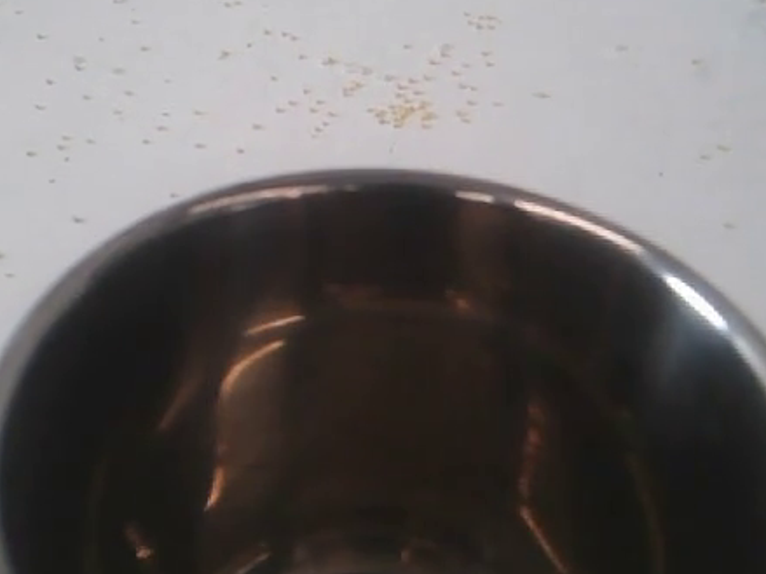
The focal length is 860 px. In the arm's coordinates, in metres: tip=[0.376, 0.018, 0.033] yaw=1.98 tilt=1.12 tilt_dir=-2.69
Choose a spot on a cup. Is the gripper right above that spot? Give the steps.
Cup: pixel (396, 452)
Going straight down, the gripper lands at: (373, 516)
Error right in the picture ≈ 0.005 m
Error up in the picture ≈ 0.006 m
Picture right, in the arm's axes = (cos(yaw), sin(yaw)) = (cos(1.98), sin(1.98)) = (-0.398, 0.917)
Picture up, in the arm's axes = (-sin(yaw), cos(yaw)) = (-0.917, -0.398)
Move = error right · picture right + error up · picture up = 0.005 · (-0.398, 0.917) + 0.006 · (-0.917, -0.398) = (-0.007, 0.002) m
Target = tip + move = (0.376, 0.018) + (-0.007, 0.002) = (0.369, 0.020) m
Distance to move = √((-0.007)² + 0.002²) = 0.007 m
Lined up (within 0.02 m)? 0.007 < 0.02, so yes
